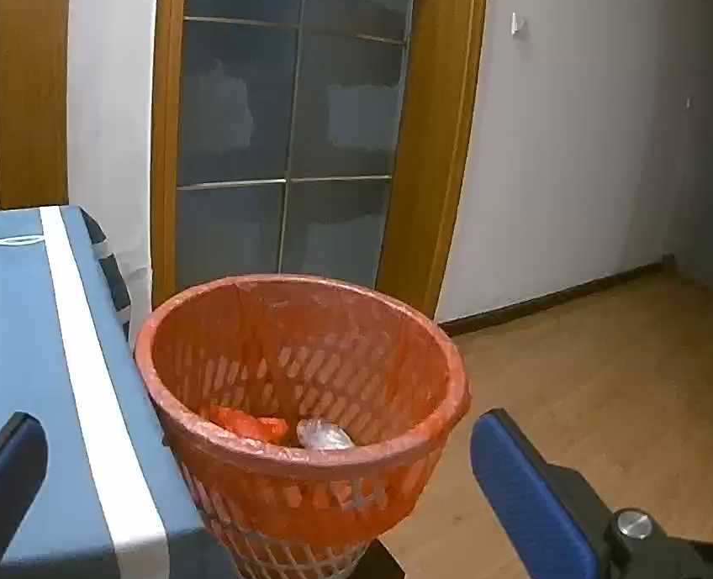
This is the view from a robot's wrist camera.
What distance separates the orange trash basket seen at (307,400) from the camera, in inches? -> 23.6 inches
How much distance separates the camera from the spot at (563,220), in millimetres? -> 2280 millimetres
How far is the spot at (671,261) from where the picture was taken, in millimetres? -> 3565 millimetres
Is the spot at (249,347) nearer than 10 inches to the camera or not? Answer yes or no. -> no
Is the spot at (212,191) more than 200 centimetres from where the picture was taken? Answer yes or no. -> no
